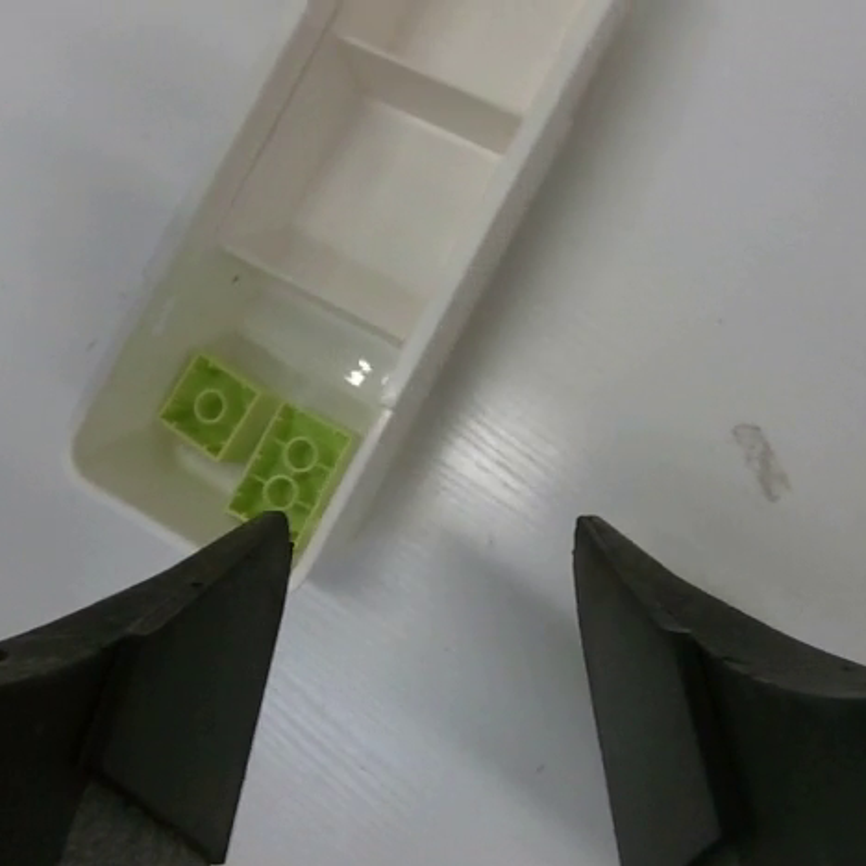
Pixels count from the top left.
**Please check if the lime-green curved plastic brick seen at column 215, row 408's width goes beyond 9 centimetres.**
nope

**What's the distance from my viewpoint to the narrow white tray seen at column 332, row 263? No need to be exact. Write numbers in words.**
twenty-nine centimetres

